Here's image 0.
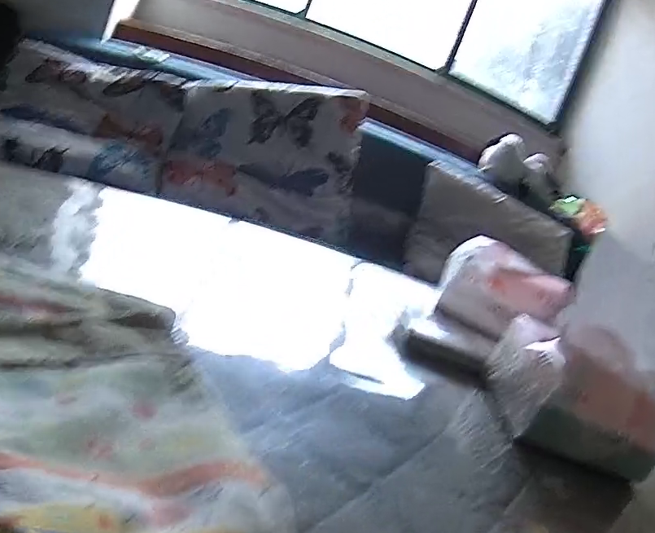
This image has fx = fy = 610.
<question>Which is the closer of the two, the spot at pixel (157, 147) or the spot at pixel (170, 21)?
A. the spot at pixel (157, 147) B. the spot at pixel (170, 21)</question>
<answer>A. the spot at pixel (157, 147)</answer>
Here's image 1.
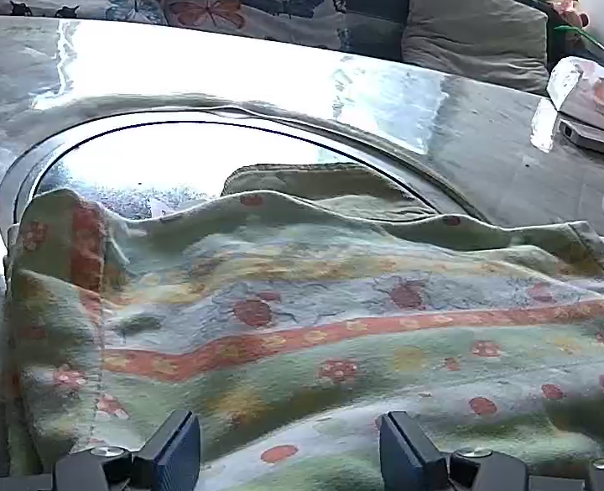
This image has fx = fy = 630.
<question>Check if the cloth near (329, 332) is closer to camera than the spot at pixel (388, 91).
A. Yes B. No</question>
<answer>A. Yes</answer>
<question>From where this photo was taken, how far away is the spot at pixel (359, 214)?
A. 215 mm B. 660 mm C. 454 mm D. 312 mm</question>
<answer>D. 312 mm</answer>
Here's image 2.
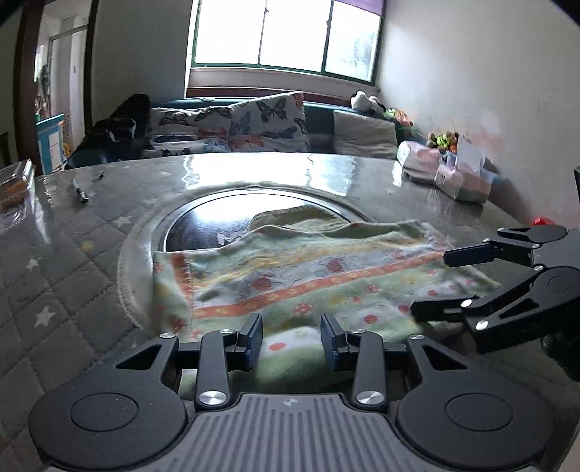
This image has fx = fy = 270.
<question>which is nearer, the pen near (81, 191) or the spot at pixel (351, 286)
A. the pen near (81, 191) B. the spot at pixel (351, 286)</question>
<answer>B. the spot at pixel (351, 286)</answer>
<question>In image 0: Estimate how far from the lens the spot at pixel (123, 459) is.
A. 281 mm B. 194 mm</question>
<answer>B. 194 mm</answer>
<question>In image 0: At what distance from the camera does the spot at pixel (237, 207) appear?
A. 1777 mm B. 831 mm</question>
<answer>A. 1777 mm</answer>
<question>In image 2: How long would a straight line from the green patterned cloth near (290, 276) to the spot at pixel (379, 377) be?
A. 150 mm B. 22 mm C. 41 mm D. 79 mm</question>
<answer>A. 150 mm</answer>
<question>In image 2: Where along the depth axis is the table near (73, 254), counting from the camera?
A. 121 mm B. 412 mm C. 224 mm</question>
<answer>C. 224 mm</answer>
